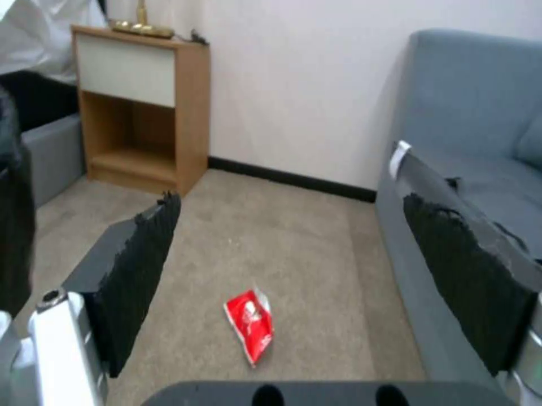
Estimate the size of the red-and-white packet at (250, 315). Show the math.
Real span ~ 14.2 cm
Opposite edges: (240, 294), (266, 347)
Span in pixels = sqrt((266 - 240)**2 + (347 - 294)**2) = 59 px
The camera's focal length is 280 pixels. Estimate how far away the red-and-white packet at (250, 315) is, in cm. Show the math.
Distance = focal length * real span / span in pixels = 280 * 14.2 / 59 = 67.4 cm
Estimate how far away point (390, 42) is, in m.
1.10
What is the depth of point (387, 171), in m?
1.07
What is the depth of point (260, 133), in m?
1.29
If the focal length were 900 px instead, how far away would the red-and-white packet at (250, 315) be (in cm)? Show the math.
Distance = focal length * real span / span in pixels = 900 * 14.2 / 59 = 216.6 cm
